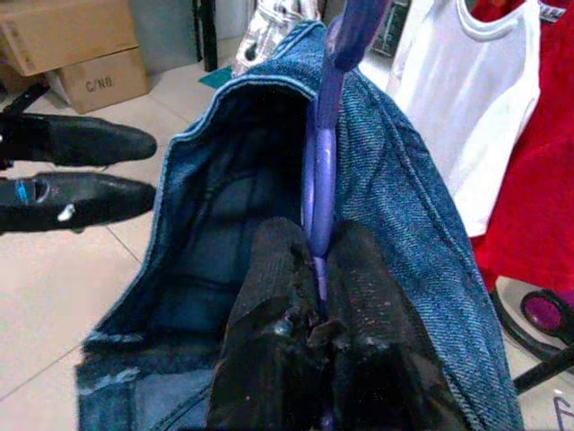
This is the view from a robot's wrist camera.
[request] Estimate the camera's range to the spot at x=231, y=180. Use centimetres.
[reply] 14 cm.
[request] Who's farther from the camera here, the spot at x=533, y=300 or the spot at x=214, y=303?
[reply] The spot at x=533, y=300.
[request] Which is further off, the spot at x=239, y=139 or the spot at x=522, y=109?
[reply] The spot at x=522, y=109.
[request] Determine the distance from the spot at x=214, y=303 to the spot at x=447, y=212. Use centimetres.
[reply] 10 cm.
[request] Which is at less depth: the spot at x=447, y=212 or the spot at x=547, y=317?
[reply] The spot at x=447, y=212.
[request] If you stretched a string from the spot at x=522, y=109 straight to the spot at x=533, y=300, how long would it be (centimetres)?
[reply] 89 cm.
